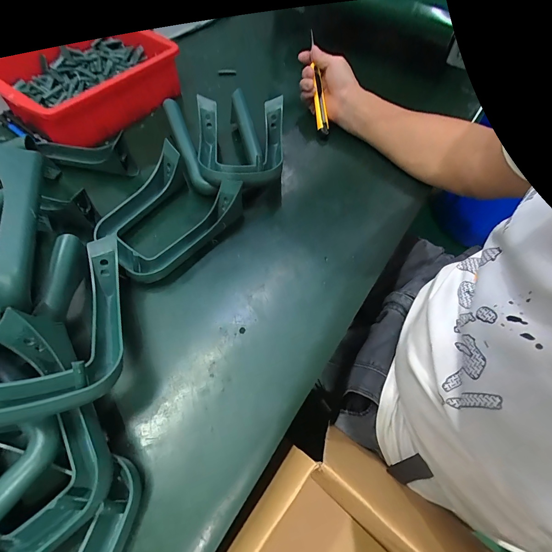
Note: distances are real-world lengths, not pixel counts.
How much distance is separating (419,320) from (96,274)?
1.188 ft

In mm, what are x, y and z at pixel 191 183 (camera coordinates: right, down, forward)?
(-120, -131, 420)

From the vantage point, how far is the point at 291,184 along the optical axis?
1.450ft

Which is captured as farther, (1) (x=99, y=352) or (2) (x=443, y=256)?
(2) (x=443, y=256)

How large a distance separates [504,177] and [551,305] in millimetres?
258

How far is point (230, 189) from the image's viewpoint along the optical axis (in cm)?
36.0

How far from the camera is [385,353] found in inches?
14.79

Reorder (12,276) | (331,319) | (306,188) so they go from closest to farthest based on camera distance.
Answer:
(12,276) < (331,319) < (306,188)

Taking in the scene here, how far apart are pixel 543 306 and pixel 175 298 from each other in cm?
32.6

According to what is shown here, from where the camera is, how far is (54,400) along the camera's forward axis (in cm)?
21.3

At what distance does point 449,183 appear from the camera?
1.338 ft

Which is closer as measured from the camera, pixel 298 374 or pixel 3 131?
pixel 298 374

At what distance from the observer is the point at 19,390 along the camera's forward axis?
0.216 m

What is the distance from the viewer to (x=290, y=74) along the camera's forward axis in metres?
0.655

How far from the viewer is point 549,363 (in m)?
0.172

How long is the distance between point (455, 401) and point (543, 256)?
137 millimetres

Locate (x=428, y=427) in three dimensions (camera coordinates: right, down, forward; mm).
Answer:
(169, 168, 329)

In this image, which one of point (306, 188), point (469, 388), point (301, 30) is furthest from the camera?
point (301, 30)

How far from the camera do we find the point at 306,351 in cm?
31.9

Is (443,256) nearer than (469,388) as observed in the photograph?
No

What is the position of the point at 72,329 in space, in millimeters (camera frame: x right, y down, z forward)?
(-216, 56, 315)

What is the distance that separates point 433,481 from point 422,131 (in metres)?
0.458

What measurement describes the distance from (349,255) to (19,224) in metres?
0.344
